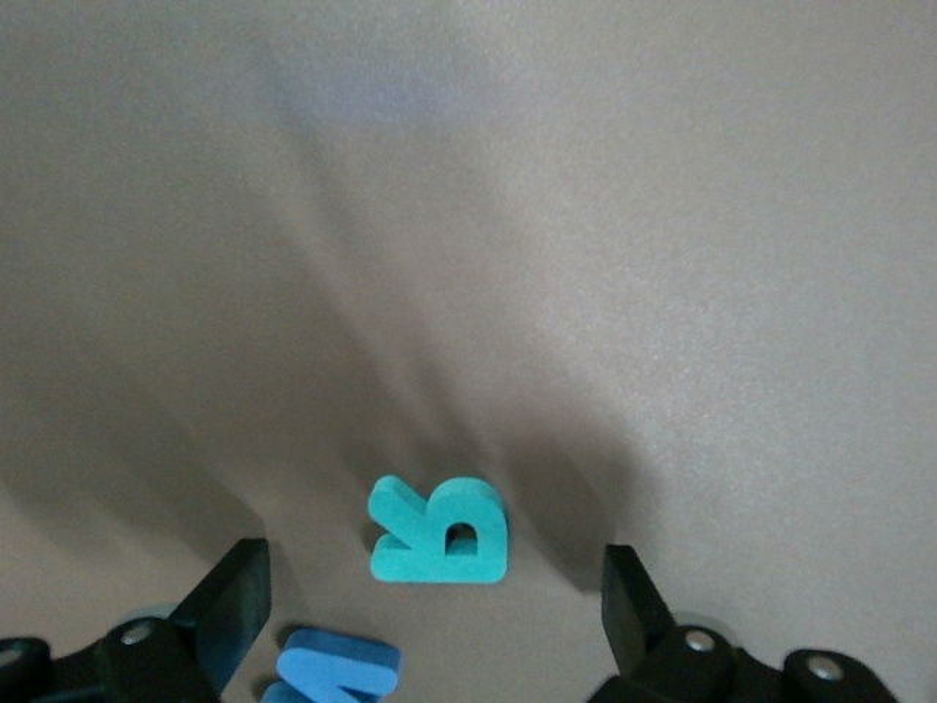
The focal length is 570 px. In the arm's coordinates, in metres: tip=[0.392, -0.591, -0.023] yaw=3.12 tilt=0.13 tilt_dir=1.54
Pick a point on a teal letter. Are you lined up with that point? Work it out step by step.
Teal letter: at (438, 530)
Going straight down, the gripper lands at: (437, 572)
Gap right in the picture ≈ 0.002 m
Gap up in the picture ≈ 0.025 m
Picture right, in the arm's axes = (cos(yaw), sin(yaw)) = (cos(3.12), sin(3.12)) = (-1.000, 0.022)
Picture up, in the arm's axes = (-sin(yaw), cos(yaw)) = (-0.022, -1.000)
Move = gap right × picture right + gap up × picture up = 0.002 × (-1.000, 0.022) + 0.025 × (-0.022, -1.000) = (-0.003, -0.025) m
Goal = tip + move = (0.392, -0.591) + (-0.003, -0.025) = (0.389, -0.616) m
Length of the move = √((-0.003)² + (-0.025)²) = 0.025 m
Lined up (within 0.02 m)? 0.025 ≥ 0.02, so no
